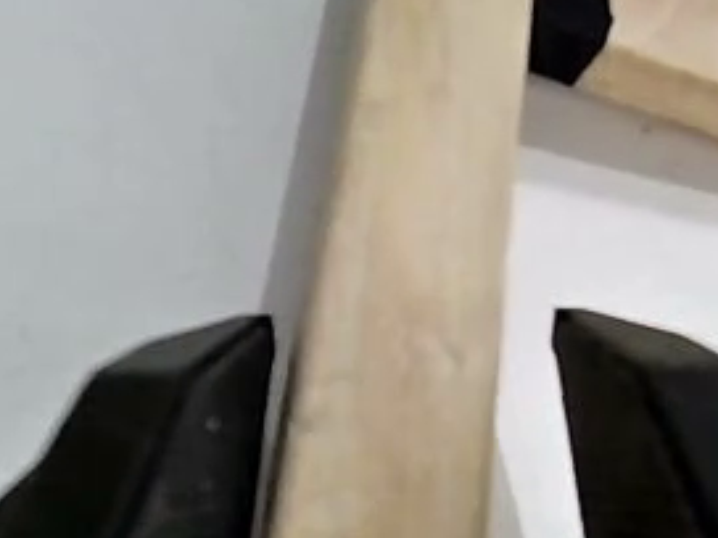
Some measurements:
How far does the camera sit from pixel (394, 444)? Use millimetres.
85 mm
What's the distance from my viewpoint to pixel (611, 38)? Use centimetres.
12.4 cm
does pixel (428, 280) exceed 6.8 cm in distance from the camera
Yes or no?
yes
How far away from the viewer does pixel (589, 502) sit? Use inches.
3.4 in
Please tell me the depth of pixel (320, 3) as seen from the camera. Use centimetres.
14.0 cm
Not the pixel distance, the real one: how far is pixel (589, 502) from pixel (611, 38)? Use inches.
2.9 in
